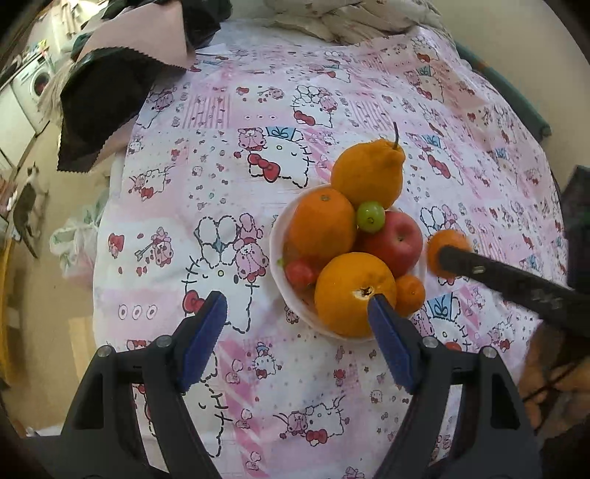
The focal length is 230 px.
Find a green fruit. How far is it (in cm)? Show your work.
Position in the image: (369, 213)
Edges: (370, 201), (370, 233)
Span in pixels = 233 - 201 = 32 px
Actual span ≈ 3.2 cm
Distance from the camera = focal length · actual span / span in pixels = 230 · 3.2 / 32 = 23.0 cm
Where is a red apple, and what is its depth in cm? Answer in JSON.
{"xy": [396, 243], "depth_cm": 22.3}
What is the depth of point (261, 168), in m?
0.308
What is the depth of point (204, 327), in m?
0.088
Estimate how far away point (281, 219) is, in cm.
25.9
